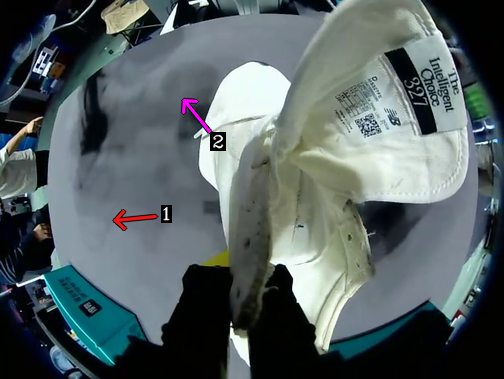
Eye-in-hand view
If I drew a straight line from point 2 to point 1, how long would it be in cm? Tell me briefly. Best guess: 22.9 cm.
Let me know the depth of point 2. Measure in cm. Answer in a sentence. Its depth is about 19.7 cm.
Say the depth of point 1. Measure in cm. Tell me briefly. Depth: 22.2 cm.
